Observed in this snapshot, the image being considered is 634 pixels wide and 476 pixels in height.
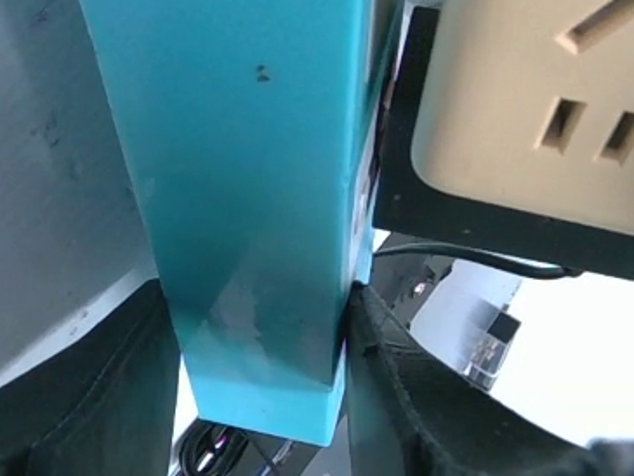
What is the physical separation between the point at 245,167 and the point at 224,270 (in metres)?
0.027

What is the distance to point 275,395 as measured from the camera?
0.521 ft

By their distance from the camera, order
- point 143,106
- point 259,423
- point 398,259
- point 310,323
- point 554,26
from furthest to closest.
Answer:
1. point 398,259
2. point 259,423
3. point 310,323
4. point 143,106
5. point 554,26

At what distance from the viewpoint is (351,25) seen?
0.075 metres

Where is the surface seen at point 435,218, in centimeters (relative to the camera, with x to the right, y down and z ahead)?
(2.1, -0.4, 13.8)

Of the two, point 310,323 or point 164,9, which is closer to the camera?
point 164,9

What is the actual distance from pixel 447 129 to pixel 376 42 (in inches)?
0.57

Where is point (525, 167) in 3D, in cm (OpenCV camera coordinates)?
(2.3, -0.8, 8.4)

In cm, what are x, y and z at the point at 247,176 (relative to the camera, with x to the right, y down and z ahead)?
(-0.9, -0.8, 9.9)

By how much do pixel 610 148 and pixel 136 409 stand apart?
0.222ft

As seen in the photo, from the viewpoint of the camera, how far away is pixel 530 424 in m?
0.080

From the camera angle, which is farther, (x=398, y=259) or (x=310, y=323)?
(x=398, y=259)

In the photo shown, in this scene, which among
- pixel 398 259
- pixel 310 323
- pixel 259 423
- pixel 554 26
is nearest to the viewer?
pixel 554 26

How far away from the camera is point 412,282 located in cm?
36.5

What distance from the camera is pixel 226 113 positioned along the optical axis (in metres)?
0.089

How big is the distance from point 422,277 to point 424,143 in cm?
29.3

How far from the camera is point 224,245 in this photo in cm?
11.3

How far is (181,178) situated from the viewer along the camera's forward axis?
0.101 m

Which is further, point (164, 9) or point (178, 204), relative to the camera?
point (178, 204)

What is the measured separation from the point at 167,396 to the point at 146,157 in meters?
0.046

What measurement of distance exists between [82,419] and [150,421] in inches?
1.25

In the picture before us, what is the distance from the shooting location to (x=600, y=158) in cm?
8.0

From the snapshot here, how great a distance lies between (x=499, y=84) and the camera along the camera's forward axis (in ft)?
0.249
